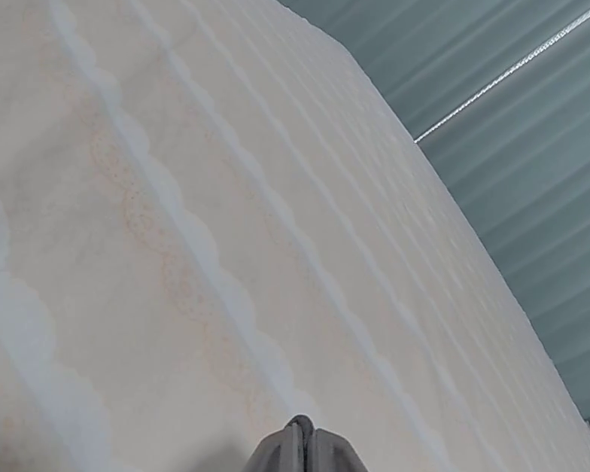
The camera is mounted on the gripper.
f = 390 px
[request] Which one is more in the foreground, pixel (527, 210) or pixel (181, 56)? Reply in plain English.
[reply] Of pixel (181, 56) and pixel (527, 210), the one nearer the lens is pixel (181, 56).
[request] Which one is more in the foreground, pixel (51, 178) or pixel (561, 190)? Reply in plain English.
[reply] Of pixel (561, 190) and pixel (51, 178), the one nearer the lens is pixel (51, 178).
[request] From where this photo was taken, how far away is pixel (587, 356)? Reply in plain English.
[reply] Pixel (587, 356) lies at roughly 1.196 meters from the camera.
